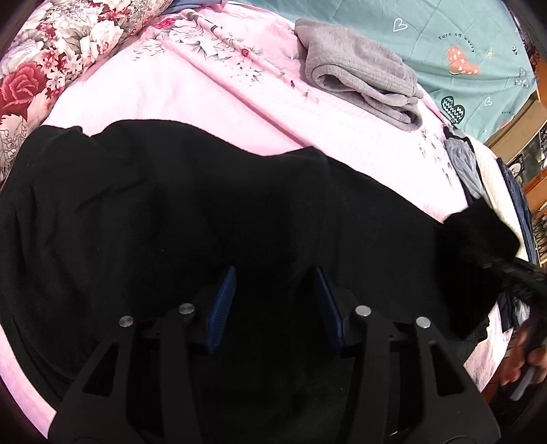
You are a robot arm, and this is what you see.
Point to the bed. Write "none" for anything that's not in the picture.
(212, 102)
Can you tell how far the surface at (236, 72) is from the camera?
217 millimeters.
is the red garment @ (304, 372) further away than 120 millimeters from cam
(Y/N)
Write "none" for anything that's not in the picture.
none
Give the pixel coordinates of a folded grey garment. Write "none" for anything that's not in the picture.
(362, 68)
